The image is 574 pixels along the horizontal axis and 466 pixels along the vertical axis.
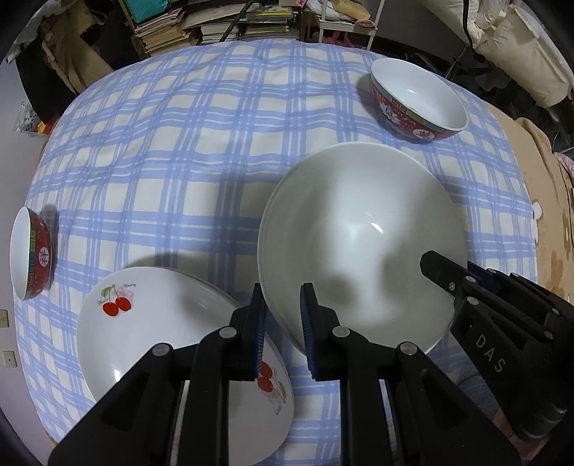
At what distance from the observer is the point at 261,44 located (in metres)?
0.232

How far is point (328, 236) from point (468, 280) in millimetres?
103

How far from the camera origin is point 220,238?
0.167 meters

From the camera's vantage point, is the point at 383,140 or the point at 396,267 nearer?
the point at 396,267

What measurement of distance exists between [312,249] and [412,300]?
0.283 feet

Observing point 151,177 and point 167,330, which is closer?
point 167,330

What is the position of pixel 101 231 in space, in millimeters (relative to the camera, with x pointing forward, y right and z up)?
(166, -183, 2)

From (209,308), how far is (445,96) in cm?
31.9

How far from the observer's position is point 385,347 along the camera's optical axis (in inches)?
2.81

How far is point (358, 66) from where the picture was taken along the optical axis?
21.5 cm

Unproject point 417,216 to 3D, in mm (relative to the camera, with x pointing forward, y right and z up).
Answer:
(144, 100, 13)

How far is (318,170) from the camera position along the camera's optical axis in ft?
0.432

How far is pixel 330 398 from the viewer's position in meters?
0.145

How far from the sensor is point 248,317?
8.9cm

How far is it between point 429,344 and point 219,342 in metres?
0.120

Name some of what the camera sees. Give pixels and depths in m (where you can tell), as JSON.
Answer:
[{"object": "tabletop", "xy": [179, 143], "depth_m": 0.180}, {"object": "small red bowl", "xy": [30, 258]}]

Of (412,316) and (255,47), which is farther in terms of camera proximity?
(255,47)

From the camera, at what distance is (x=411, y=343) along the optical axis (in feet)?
0.216
